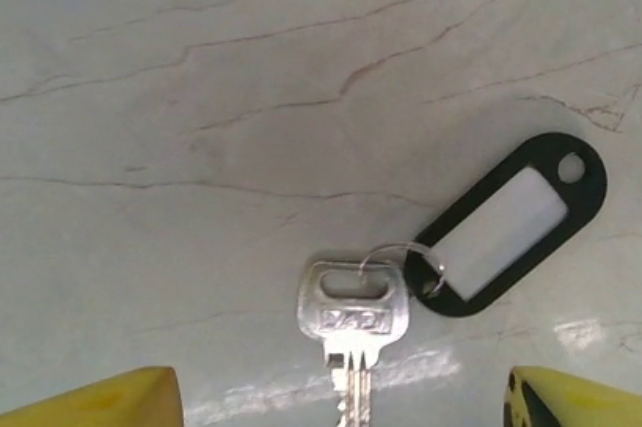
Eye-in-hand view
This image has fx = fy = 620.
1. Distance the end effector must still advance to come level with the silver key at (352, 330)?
Approx. 4.0 cm.
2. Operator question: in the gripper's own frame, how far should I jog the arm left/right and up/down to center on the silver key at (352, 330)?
It's 0.3 cm to the right and 2.2 cm down in the gripper's frame.
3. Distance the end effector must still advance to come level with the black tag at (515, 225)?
Approx. 4.6 cm.
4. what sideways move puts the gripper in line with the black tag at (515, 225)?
Close to 3.8 cm to the right.
